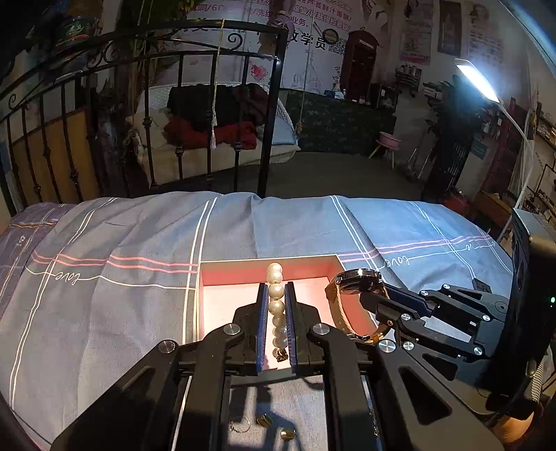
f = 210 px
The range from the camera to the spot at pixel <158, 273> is 0.278 metres.
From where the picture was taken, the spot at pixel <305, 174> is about 1.889 metres away.
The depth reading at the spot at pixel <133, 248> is 0.289 metres.
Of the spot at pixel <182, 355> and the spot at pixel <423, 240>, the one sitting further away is the spot at pixel <423, 240>.
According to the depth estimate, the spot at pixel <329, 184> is 1.803 metres from the camera.
